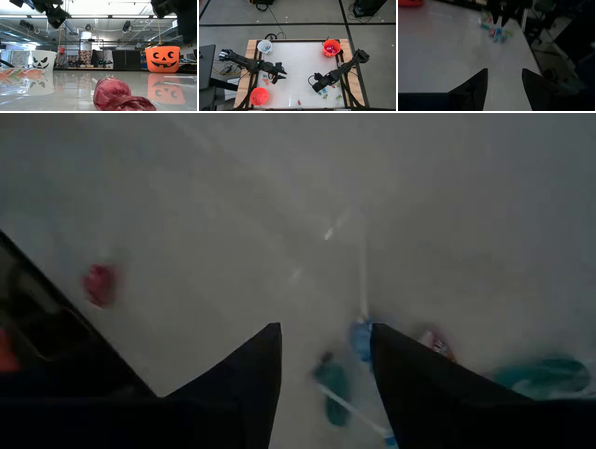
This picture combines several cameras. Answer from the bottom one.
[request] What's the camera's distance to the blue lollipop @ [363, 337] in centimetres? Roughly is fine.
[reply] around 19 centimeters
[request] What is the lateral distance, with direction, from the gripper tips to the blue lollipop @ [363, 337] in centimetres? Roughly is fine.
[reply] right by 3 centimeters
